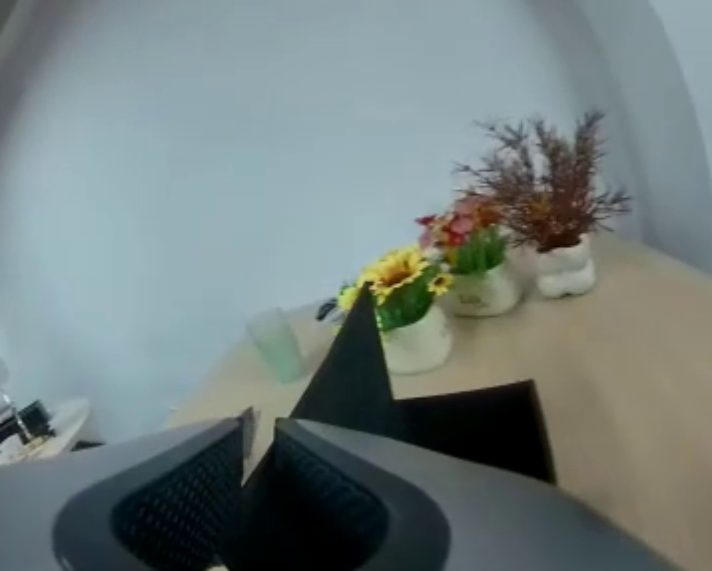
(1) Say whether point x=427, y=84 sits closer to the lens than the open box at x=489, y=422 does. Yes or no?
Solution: no
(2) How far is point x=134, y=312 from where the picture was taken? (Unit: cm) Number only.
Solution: 101.0
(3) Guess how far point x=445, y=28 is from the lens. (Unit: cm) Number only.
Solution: 64.8
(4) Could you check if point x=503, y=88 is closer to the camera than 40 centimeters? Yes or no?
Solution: no
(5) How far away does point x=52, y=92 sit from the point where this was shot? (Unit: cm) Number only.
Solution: 70.1
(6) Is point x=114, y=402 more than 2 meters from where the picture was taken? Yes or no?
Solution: no
